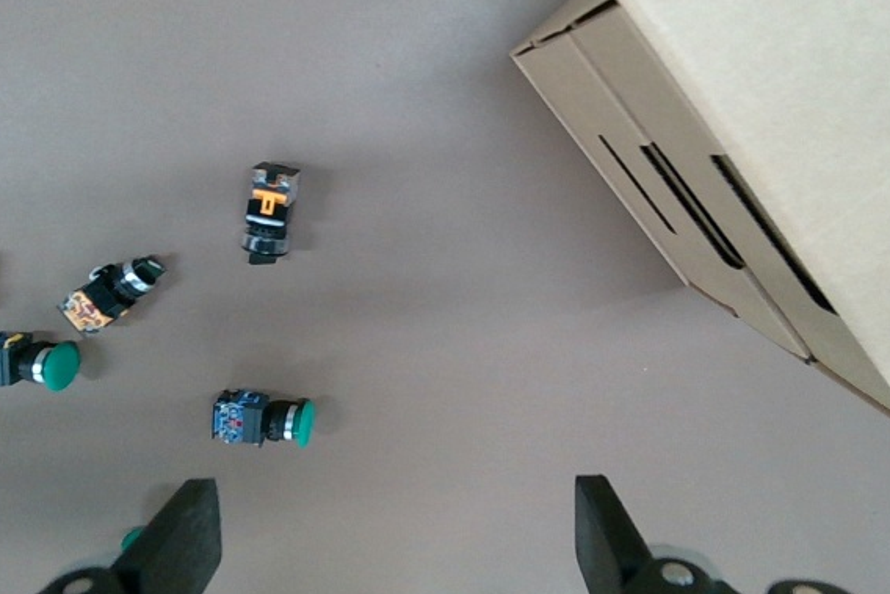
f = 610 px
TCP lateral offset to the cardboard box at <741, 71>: Right 4.9 inches
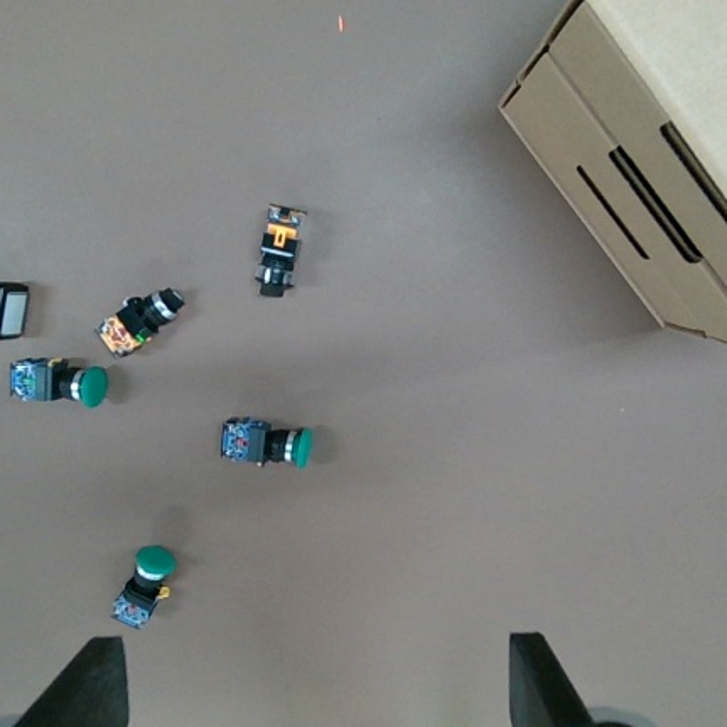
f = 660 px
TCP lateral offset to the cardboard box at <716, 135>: Right 7.2 inches
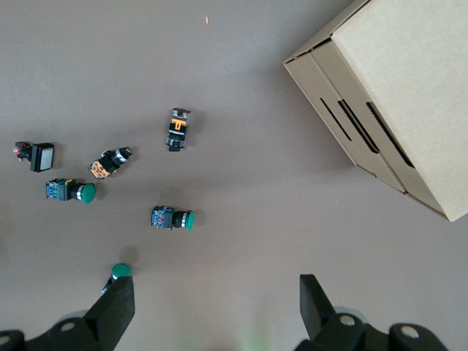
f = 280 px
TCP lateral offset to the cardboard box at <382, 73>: Right 5.9 inches
